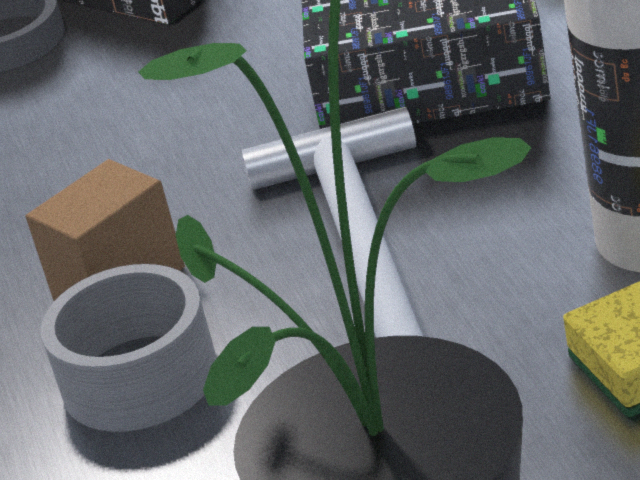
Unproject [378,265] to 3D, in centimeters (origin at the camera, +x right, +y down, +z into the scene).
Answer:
(3.4, 1.5, 114.0)

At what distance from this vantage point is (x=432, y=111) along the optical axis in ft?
4.261

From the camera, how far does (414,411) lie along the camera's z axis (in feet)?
2.910

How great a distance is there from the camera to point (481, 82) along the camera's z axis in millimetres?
1287

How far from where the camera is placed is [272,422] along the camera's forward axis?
2.950ft

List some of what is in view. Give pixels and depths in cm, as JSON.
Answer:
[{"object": "box", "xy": [103, 226], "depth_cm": 115.9}]

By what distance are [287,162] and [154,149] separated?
0.400 ft

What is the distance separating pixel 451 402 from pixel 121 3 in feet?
2.284

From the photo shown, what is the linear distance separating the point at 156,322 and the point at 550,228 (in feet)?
0.795

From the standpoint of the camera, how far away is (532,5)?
1.273 metres

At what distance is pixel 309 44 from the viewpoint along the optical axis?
4.220ft

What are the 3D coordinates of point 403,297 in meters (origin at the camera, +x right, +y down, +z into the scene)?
(0.047, 0.033, 1.118)

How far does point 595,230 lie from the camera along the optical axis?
114.8 cm

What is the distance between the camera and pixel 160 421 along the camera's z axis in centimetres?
110.0

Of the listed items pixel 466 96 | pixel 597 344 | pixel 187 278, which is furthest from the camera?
pixel 466 96

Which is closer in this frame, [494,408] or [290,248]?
[494,408]

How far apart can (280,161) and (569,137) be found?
0.185 metres

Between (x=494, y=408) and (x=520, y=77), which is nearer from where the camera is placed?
(x=494, y=408)
